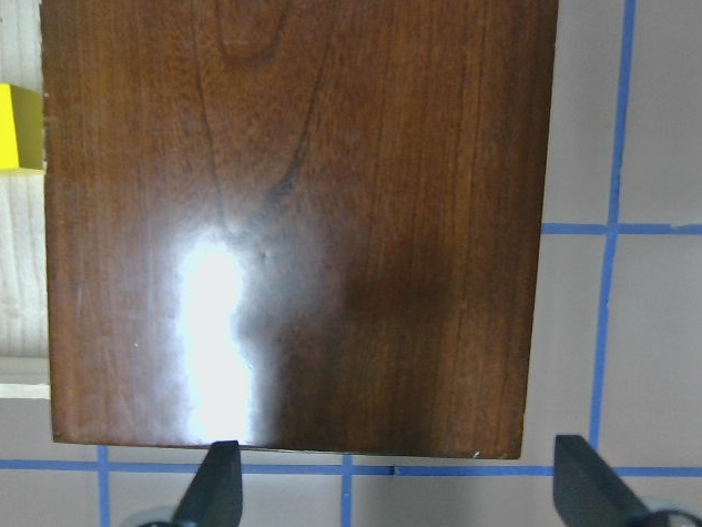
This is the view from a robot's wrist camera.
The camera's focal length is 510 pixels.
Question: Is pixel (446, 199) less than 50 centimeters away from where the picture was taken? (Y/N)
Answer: Y

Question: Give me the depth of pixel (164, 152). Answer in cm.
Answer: 26.4

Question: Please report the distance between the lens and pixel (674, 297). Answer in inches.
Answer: 19.2

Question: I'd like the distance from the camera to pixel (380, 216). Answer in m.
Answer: 0.267

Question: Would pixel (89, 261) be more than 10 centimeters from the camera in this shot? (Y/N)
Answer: Y

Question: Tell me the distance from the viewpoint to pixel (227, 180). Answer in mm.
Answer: 266

